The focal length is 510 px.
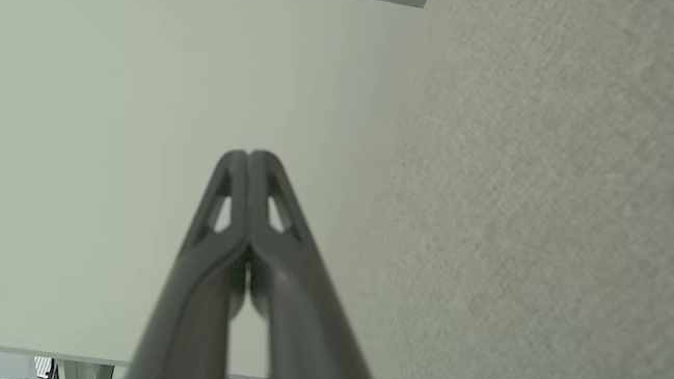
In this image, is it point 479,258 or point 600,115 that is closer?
point 600,115

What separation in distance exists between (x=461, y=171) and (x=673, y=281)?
5.06 inches

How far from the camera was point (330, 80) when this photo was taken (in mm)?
762

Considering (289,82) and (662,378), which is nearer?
(662,378)

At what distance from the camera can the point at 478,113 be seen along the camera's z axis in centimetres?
27.9

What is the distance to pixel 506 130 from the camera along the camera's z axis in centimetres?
25.4

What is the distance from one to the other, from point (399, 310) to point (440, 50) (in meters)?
0.168

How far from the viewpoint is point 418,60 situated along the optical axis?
38.6 centimetres

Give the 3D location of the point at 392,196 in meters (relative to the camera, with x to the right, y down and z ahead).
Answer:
(0.038, 0.004, 0.378)

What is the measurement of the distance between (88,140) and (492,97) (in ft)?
2.328

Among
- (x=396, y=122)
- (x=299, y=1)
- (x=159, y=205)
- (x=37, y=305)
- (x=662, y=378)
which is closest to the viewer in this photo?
(x=662, y=378)

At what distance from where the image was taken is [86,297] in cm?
107.0

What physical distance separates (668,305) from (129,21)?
674mm

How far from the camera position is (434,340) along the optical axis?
291mm

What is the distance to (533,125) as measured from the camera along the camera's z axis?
0.235 meters

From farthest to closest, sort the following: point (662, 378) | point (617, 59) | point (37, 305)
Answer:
point (37, 305) > point (617, 59) > point (662, 378)

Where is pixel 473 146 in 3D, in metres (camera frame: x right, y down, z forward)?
(0.069, -0.023, 0.279)

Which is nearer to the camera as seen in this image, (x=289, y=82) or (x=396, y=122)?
(x=396, y=122)

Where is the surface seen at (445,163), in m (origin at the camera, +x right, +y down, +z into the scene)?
(0.060, -0.016, 0.305)

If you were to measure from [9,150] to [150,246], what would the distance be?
318 mm

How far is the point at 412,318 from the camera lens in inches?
12.49

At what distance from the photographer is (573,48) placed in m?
0.217

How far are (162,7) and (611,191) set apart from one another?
615 millimetres
